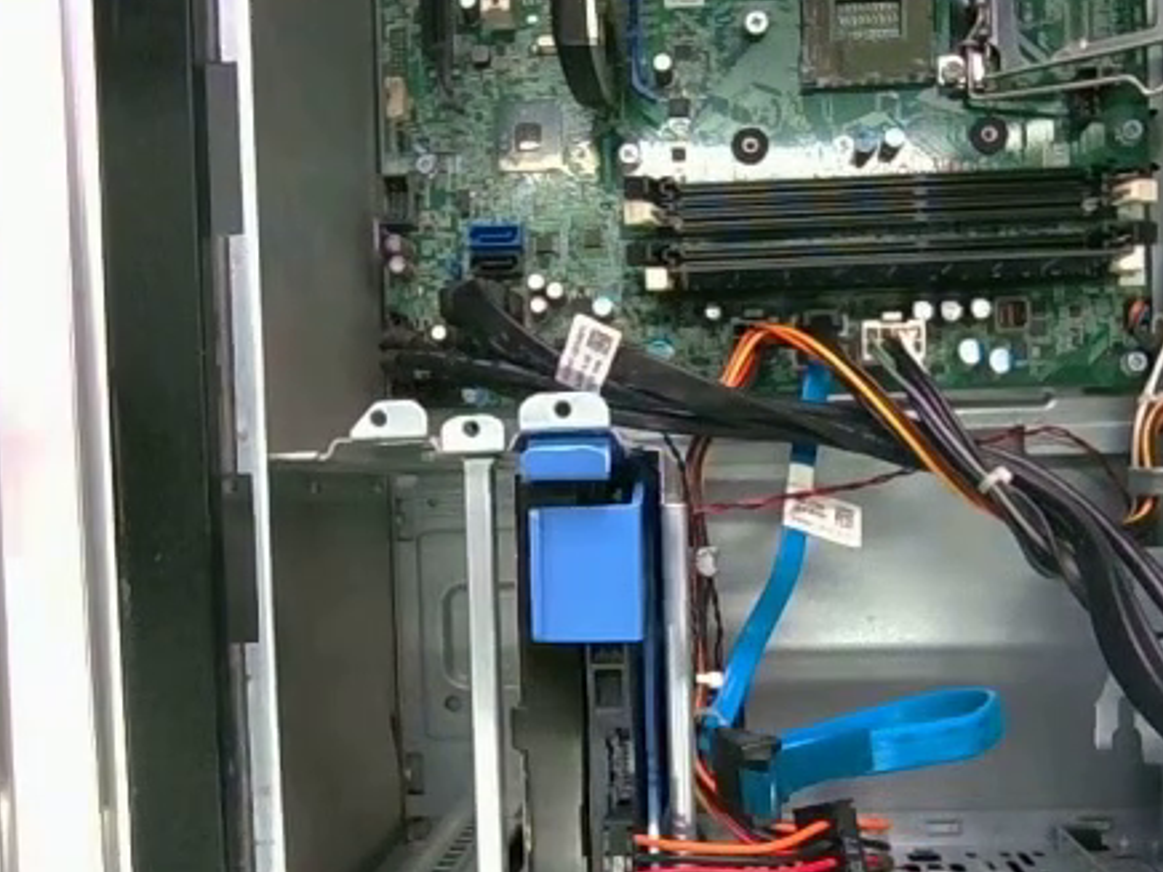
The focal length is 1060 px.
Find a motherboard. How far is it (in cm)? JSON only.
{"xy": [692, 108], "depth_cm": 34.1}
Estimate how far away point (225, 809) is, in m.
0.196
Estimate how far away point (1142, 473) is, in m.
0.312
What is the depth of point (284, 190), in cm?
26.5
